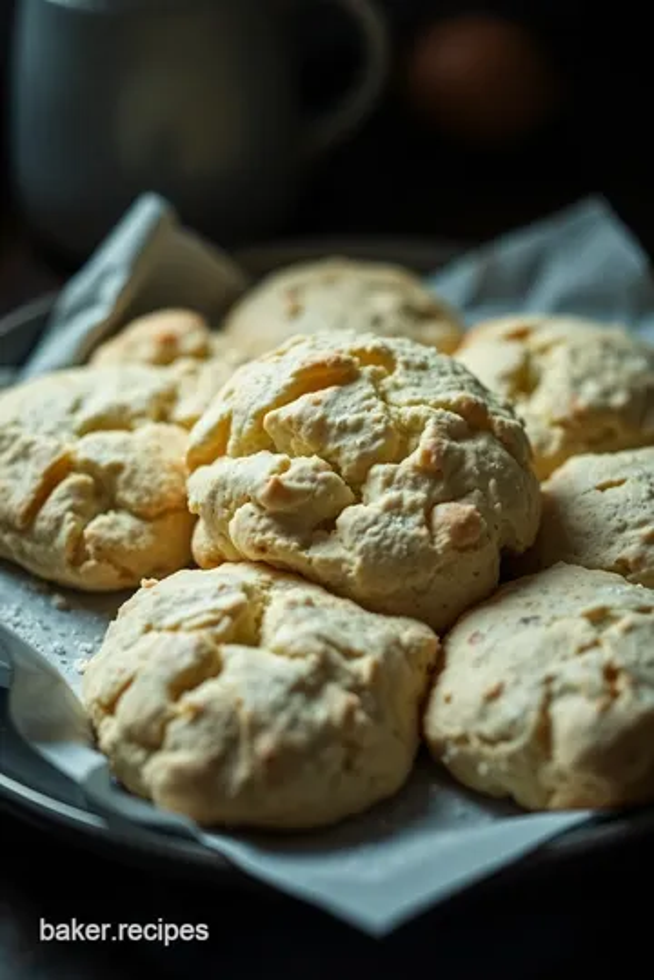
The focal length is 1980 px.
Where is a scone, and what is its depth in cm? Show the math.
Location: (258, 699)
Edge pixels: (84, 681), (418, 714)
Size in pixels = sqrt((418 - 84)^2 + (714 - 681)^2) = 336 px
Physical size ≈ 7.0 cm
Distance from the camera = focal length * physical size / size in pixels = 1980 * 7.0 / 336 = 41.2 cm
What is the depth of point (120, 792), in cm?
41.5
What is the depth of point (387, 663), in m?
0.42
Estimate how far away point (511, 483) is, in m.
0.44
